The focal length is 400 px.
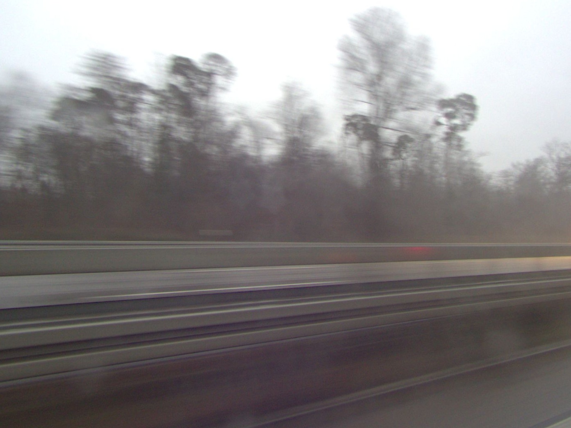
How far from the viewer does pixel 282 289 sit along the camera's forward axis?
4602mm

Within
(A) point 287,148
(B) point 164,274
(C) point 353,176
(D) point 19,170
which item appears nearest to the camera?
(B) point 164,274

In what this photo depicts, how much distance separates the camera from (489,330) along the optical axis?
17.1 feet

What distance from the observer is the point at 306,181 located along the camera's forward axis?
3644 centimetres

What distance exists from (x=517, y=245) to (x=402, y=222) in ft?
125

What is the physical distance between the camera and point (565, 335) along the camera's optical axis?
5386 mm

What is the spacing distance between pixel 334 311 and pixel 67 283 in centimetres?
241

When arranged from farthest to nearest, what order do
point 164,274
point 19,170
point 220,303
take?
point 19,170
point 220,303
point 164,274

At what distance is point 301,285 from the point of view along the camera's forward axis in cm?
466

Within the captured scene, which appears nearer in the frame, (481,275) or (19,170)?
(481,275)

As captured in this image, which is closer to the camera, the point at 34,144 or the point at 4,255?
the point at 4,255

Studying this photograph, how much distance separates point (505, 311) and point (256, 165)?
54444 millimetres

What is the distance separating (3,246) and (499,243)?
616 cm

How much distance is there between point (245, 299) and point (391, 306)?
1.65 metres

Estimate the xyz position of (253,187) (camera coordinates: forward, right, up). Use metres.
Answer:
(58.63, -4.65, 3.68)

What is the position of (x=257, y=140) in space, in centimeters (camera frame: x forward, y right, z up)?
(5985, -411, 1037)

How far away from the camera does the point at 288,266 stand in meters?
4.09

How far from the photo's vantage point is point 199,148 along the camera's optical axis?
1753 inches

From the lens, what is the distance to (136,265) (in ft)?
10.3

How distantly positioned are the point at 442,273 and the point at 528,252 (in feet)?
4.81

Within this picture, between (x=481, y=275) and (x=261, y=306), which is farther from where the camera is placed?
(x=481, y=275)

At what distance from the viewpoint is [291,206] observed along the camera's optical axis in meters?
34.3

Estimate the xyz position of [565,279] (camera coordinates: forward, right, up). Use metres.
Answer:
(6.64, 4.50, -1.02)
